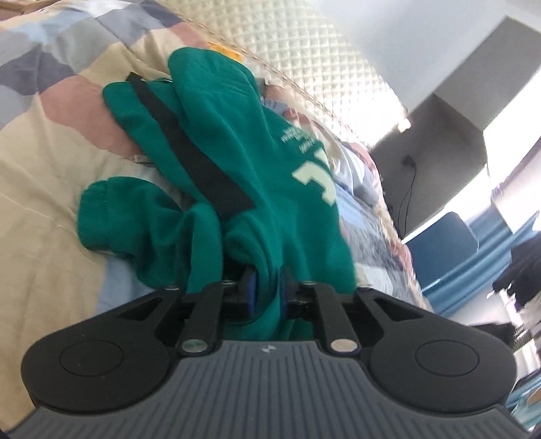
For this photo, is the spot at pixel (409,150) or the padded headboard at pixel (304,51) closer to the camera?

The padded headboard at pixel (304,51) sits closer.

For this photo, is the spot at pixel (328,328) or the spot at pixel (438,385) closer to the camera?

The spot at pixel (438,385) sits closer.

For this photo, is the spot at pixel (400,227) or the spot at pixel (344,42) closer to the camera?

The spot at pixel (344,42) sits closer.

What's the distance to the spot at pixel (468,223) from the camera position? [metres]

The camera is 1.72 meters from the spot at pixel (468,223).

